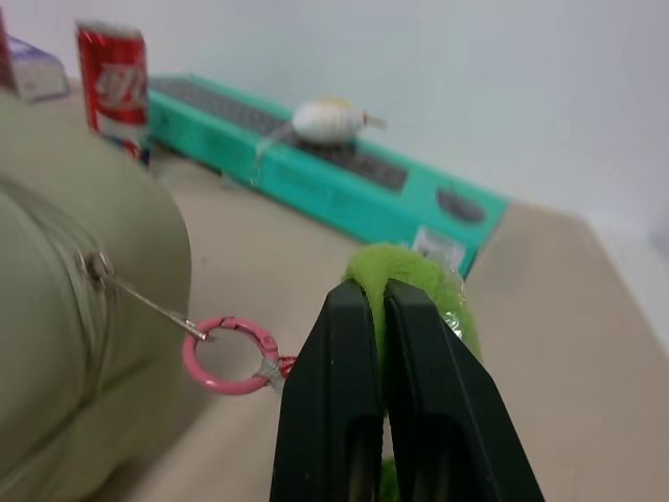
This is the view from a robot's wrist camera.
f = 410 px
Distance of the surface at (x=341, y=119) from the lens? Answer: about 47.2 cm
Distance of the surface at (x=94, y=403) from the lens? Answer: about 12.8 cm
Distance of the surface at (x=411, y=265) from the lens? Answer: about 10.1 cm
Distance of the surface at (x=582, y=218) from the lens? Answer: about 58.6 cm
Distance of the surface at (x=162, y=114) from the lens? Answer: about 45.7 cm
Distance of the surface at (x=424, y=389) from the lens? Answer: about 6.4 cm
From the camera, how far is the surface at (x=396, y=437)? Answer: about 7.4 cm
